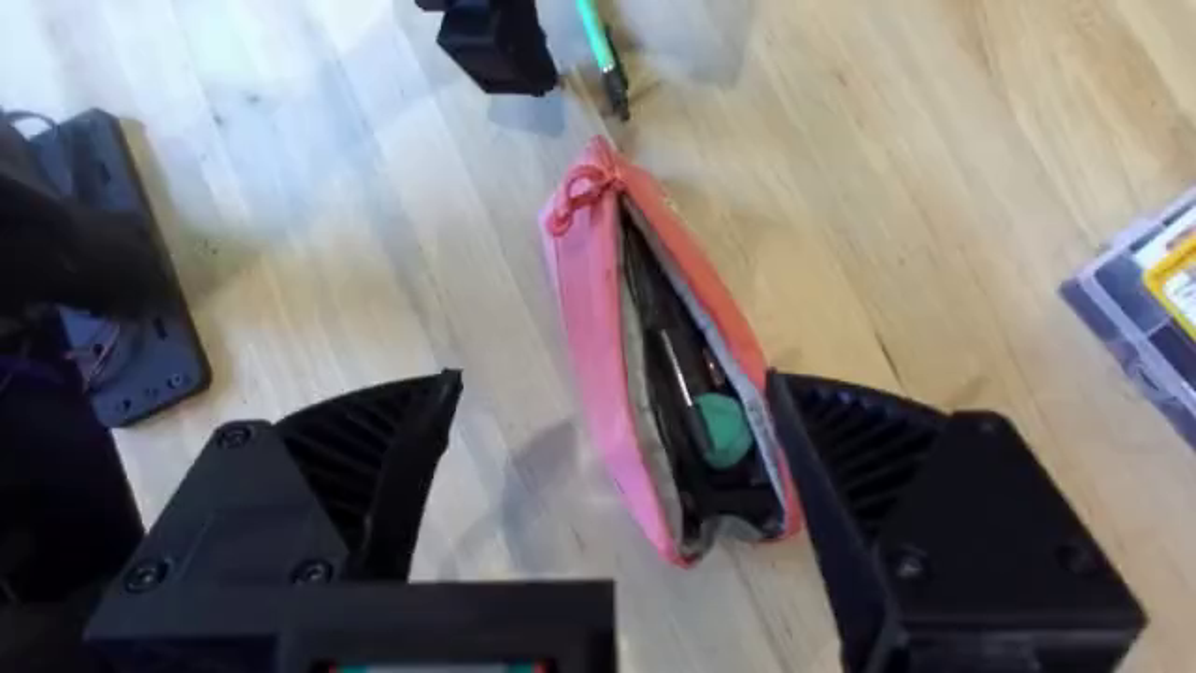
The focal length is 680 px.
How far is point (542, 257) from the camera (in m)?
0.424
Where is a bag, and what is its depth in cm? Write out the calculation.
Position in the image: (666, 356)
Edge pixels: (616, 151), (712, 543)
Size in the image = sqrt((712 - 616)**2 + (543 - 151)**2) = 404 px
Actual size ~ 20.9 cm
Depth = focal length * actual size / size in the image = 680 * 20.9 / 404 = 35.2 cm
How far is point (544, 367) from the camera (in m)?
0.415
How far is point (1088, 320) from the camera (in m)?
0.395
